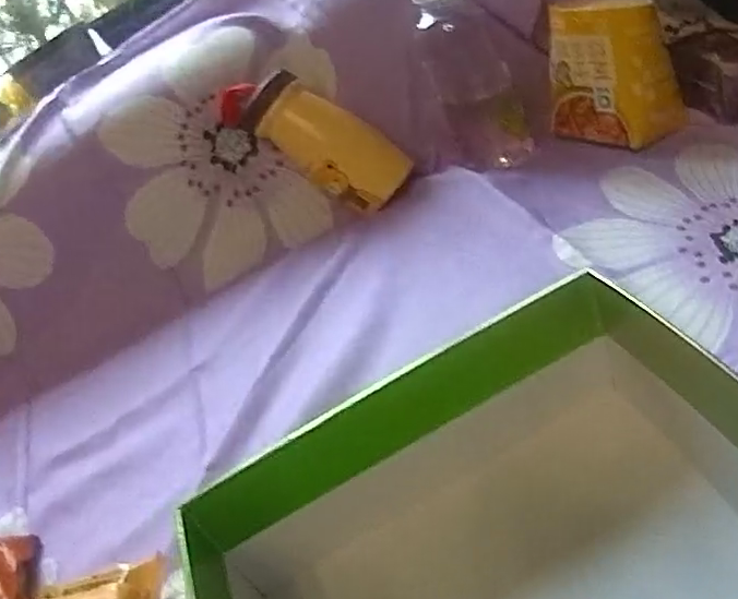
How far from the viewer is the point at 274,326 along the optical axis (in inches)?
18.03

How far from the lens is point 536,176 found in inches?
19.56

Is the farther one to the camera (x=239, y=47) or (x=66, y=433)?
(x=239, y=47)

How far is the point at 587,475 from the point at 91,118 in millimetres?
522

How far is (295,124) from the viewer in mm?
534

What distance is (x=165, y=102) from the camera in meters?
0.568

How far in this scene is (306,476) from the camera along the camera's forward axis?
10.42 inches

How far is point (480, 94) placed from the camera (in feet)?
1.713

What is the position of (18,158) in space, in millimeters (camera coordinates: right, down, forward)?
(-327, -153, 580)

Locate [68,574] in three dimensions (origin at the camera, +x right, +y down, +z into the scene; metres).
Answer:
(-0.180, 0.158, 0.348)

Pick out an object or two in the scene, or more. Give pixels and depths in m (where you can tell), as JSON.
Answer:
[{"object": "yellow carton", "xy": [611, 71], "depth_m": 0.467}, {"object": "yellow bottle", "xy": [328, 147], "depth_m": 0.533}, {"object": "clear bottle", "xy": [469, 76]}]

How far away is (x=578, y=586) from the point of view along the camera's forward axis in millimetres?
230

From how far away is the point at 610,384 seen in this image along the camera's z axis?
29.9 centimetres

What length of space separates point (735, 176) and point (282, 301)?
33.8 cm

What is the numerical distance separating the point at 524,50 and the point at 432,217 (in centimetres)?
18.0

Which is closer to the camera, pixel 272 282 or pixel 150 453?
pixel 150 453

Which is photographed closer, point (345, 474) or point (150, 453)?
point (345, 474)

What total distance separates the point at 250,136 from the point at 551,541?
438mm
